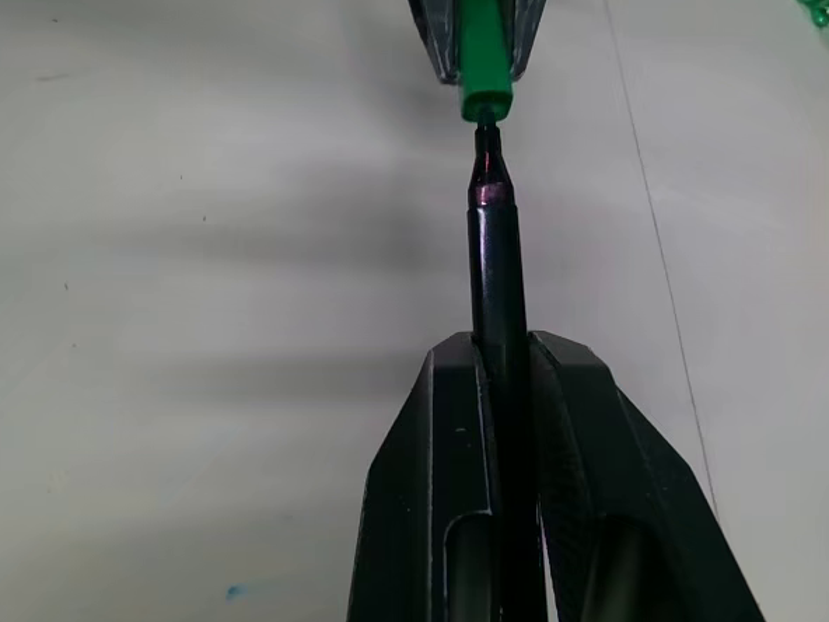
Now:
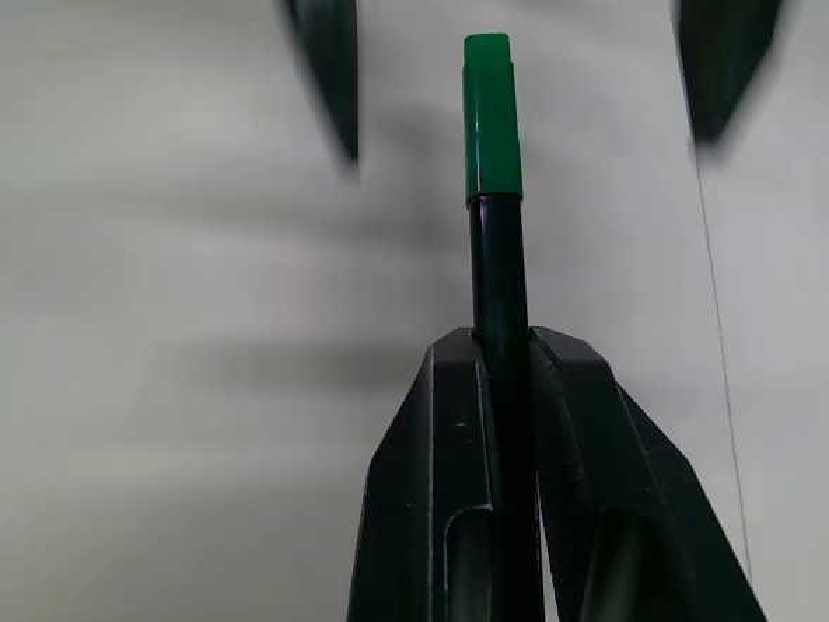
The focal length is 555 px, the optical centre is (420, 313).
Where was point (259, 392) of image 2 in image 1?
[240, 371]
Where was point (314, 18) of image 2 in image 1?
moved
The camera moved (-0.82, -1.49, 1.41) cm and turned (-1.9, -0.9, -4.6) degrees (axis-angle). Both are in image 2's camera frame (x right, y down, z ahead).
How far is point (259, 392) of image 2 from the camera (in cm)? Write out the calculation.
In image 1: (240, 371)
Lens distortion: small
Corrected for the turn = (240, 371) rotated by (1.9, 0.9, 4.6) degrees = (247, 338)
Shift in y = 338 - 392 = -54 px
Pixels from centre = 338 - 313 = 25 px
Depth = (focal length * move down - pixels from centre * move ahead) / shift = (555 * (-1.49) - 25 * 1.41) / (-54) = (-826.95 - 35.25) / (-54) = -862.2 / (-54) = 16.0 cm
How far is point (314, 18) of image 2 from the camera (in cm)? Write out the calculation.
In image 1: it moved, so can't triangulate
Estimated depth ≈ 10.0 cm
